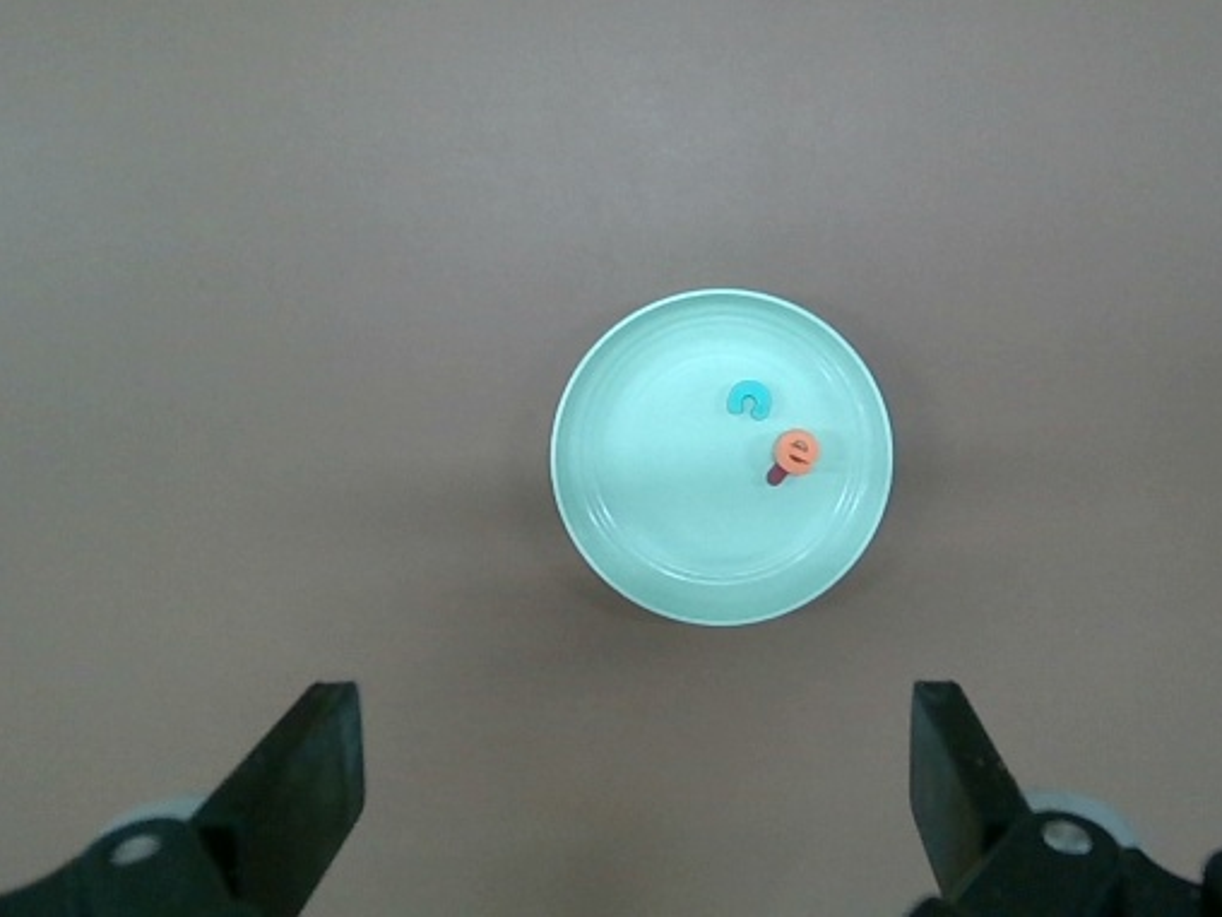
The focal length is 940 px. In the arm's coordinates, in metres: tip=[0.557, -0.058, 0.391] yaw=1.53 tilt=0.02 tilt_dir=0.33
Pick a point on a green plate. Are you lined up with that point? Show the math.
Green plate: at (643, 511)
Spot straight below the gripper: (676, 383)
Error right in the image ≈ -0.021 m
Error up in the image ≈ -0.076 m
Image right, in the arm's axes = (cos(yaw), sin(yaw)) = (cos(1.53), sin(1.53)) = (0.041, 0.999)
Image up, in the arm's axes = (-sin(yaw), cos(yaw)) = (-0.999, 0.041)
Move = error right * image right + error up * image up = -0.021 * (0.041, 0.999) + (-0.076) * (-0.999, 0.041) = (0.075, -0.024) m
New position = tip + move = (0.557, -0.058) + (0.075, -0.024) = (0.632, -0.082) m
Length of the move = sqrt(0.075^2 + (-0.024)^2) = 0.079 m
Lined up (within 0.02 m)? 0.079 >= 0.02, so no
